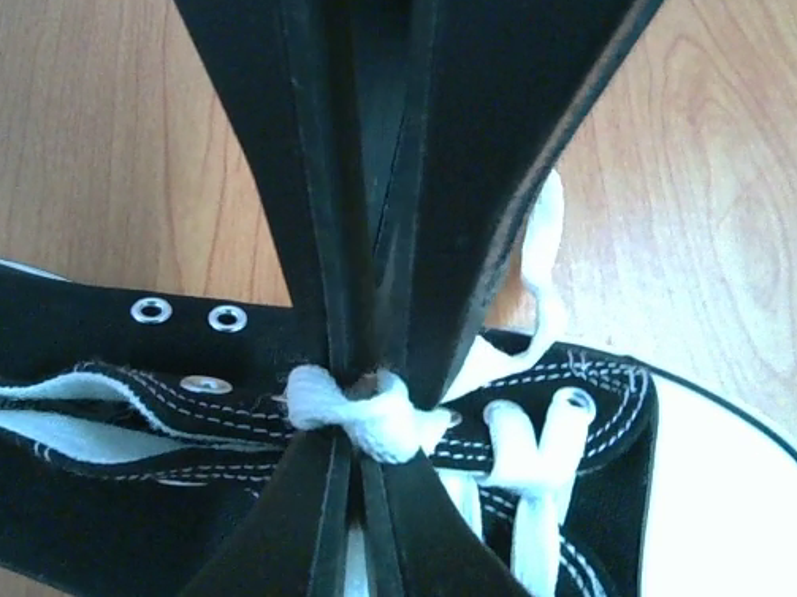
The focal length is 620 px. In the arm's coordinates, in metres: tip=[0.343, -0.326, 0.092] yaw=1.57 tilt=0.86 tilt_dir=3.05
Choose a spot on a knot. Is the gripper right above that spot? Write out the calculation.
Knot: at (377, 415)
Spot straight below the gripper: (356, 443)
Error right in the picture: about 0.001 m
Error up in the picture: about 0.002 m
Picture right, in the arm's axes = (cos(yaw), sin(yaw)) = (cos(1.57), sin(1.57)) = (0.001, 1.000)
Picture up, in the arm's axes = (-sin(yaw), cos(yaw)) = (-1.000, 0.001)
Move = error right * picture right + error up * picture up = 0.001 * (0.001, 1.000) + 0.002 * (-1.000, 0.001) = (-0.002, 0.001) m
Target = tip + move = (0.343, -0.326) + (-0.002, 0.001) = (0.341, -0.325) m
Distance to move = sqrt((-0.002)^2 + 0.001^2) = 0.002 m
Lined up (within 0.02 m)? 0.002 < 0.02, so yes
